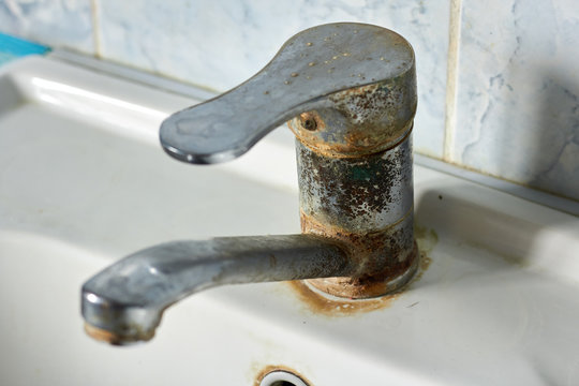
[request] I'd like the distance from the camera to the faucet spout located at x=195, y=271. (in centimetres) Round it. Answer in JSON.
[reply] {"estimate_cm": 48}
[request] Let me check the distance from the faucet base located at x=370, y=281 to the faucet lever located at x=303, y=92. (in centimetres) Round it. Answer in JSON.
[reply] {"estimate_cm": 12}
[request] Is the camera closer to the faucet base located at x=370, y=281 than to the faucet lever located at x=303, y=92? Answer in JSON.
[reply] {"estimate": false}
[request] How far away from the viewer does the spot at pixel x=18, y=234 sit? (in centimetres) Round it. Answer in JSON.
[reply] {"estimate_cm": 64}
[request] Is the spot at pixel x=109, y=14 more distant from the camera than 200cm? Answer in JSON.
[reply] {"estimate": false}
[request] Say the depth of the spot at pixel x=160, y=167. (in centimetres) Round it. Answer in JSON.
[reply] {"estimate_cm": 69}
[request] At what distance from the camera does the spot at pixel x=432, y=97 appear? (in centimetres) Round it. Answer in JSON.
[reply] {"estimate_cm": 62}
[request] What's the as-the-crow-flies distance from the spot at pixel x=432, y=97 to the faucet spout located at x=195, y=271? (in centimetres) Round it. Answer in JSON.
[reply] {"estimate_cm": 19}
